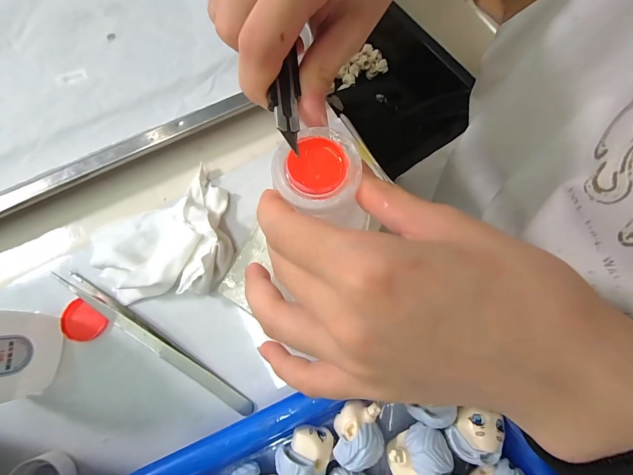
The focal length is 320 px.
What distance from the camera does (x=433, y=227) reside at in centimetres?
11.6

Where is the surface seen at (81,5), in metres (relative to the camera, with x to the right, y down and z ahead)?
(-0.189, -0.187, 0.255)

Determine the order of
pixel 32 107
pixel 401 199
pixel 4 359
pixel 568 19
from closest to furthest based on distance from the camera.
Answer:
pixel 401 199
pixel 4 359
pixel 568 19
pixel 32 107

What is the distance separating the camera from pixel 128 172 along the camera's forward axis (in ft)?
0.695

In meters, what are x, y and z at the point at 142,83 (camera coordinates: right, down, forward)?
(-0.127, -0.113, 0.233)

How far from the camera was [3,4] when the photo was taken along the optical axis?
251 millimetres

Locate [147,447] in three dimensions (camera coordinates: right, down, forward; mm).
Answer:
(-89, 111, 167)

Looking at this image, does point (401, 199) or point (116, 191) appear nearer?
point (401, 199)

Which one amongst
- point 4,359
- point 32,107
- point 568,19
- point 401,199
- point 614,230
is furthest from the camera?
point 32,107

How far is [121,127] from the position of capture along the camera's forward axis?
226 millimetres

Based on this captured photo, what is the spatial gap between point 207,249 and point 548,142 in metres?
0.259

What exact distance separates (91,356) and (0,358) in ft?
0.127

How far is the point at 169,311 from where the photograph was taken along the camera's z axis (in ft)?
0.619

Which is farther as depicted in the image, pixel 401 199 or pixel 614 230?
pixel 614 230

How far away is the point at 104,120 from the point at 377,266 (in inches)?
9.25

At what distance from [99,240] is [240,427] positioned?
0.142 meters

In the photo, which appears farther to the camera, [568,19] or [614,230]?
[568,19]

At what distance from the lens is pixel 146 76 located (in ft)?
0.769

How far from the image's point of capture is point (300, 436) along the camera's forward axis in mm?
148

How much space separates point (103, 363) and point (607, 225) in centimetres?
30.0

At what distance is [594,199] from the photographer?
185 mm

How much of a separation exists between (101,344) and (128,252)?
0.055 metres

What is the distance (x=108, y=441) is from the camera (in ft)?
0.557
